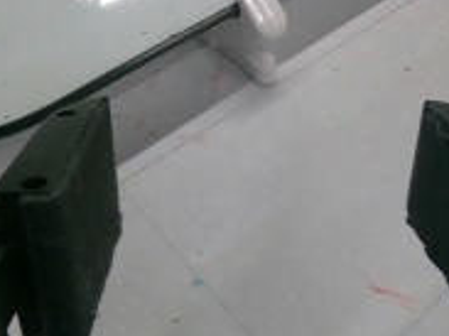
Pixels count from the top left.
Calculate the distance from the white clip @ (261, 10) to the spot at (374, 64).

~5.9 cm

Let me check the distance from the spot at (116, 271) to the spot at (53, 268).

~7.7 cm

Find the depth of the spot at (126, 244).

~16.1 cm

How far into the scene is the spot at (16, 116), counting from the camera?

~14.7 cm

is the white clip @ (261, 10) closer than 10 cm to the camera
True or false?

False

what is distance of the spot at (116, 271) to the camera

~15.6 cm

